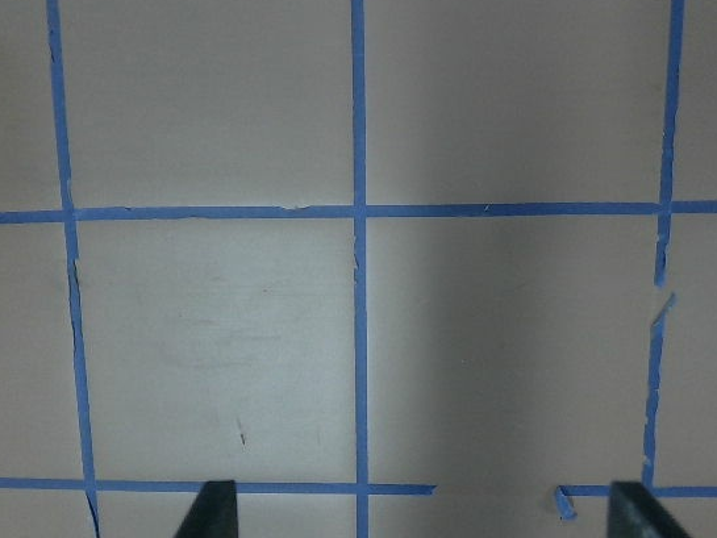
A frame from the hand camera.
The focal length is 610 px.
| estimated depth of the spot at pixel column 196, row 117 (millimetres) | 491 |
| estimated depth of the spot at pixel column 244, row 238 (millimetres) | 503 |
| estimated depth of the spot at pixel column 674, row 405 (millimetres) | 497 |
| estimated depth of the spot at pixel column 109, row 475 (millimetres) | 539 |
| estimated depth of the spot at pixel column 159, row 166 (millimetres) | 499 |
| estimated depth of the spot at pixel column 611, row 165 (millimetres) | 475 |
